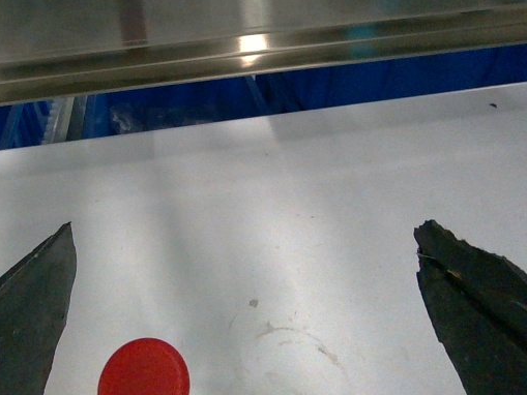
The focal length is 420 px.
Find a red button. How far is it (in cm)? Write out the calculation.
Pixel: (146, 366)
Edge pixels: (105, 366), (185, 366)
Span in pixels = 185 − 105 = 80 px
True span ≈ 3.3 cm
Distance = focal length × true span ÷ span in pixels = 420 × 3.3 ÷ 80 = 17.3 cm
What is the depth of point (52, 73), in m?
0.292
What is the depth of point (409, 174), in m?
0.338
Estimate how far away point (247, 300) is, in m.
0.269
